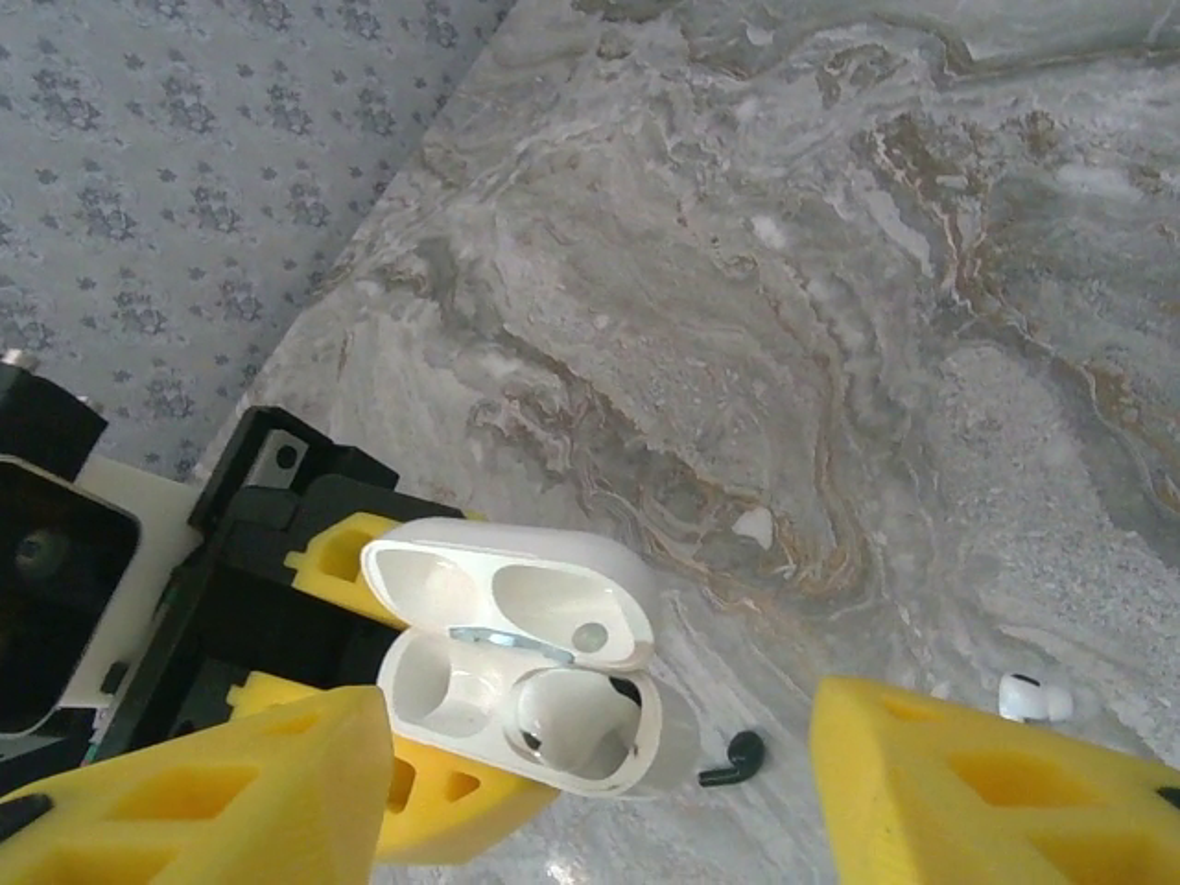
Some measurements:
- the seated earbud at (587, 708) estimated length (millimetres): 23
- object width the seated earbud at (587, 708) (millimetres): 16
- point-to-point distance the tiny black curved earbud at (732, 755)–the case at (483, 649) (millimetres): 208
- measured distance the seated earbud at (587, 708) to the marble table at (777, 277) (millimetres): 330
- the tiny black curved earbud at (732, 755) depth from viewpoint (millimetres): 297
